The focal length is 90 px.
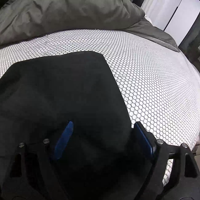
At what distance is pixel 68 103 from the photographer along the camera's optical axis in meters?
0.141

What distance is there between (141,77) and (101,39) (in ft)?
0.681

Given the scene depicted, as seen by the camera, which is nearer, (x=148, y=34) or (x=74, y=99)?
(x=74, y=99)

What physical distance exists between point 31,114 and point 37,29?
1.183 ft

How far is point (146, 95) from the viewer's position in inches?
8.50

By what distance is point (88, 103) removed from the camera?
148 millimetres

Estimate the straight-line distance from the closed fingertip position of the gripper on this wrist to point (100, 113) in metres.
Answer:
0.018

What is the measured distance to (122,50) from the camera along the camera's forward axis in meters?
0.291

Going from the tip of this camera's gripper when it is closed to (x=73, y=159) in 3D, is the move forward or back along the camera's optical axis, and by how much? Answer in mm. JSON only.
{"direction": "back", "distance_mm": 25}

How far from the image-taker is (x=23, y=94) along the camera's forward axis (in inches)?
4.79

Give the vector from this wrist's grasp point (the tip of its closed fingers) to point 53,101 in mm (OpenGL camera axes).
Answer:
(-77, 28, -5)

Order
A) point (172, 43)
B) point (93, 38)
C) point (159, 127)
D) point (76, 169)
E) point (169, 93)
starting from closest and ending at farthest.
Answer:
point (76, 169), point (159, 127), point (169, 93), point (93, 38), point (172, 43)

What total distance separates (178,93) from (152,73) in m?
0.129

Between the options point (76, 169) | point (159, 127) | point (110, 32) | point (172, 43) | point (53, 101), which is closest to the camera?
point (76, 169)

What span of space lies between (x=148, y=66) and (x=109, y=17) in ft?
0.912

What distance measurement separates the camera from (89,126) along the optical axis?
133mm

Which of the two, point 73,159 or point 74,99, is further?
point 74,99

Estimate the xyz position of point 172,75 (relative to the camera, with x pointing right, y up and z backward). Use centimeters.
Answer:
(30.0, 10.0, -30.0)

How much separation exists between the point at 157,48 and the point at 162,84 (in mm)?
320

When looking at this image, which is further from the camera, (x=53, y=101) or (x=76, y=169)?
(x=53, y=101)

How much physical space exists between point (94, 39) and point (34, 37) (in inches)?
10.49

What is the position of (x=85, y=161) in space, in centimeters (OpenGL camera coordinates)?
(-2.1, -8.5, -10.8)

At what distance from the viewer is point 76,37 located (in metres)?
0.286

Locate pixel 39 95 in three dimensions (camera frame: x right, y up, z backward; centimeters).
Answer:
(-10.0, 0.7, -13.2)

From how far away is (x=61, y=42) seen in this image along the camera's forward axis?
0.260 m

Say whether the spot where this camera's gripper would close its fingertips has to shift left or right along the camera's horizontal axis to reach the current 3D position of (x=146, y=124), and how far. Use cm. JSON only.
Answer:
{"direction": "right", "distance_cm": 9.5}

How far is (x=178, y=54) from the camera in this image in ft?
1.607
